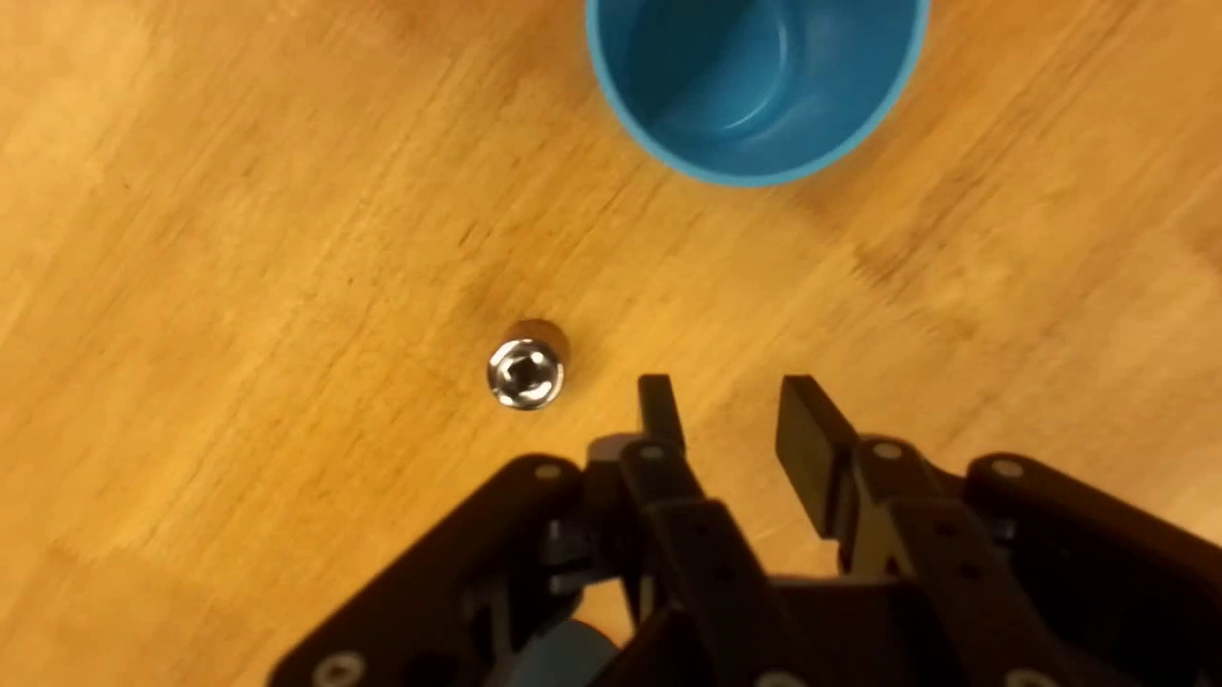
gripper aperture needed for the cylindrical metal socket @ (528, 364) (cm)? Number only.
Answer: 2.6
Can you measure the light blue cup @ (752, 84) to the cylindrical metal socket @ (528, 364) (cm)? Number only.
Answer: 12.1
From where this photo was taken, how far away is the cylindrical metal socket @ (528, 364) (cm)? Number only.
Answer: 24.0
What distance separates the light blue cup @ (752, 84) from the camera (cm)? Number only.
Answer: 23.6
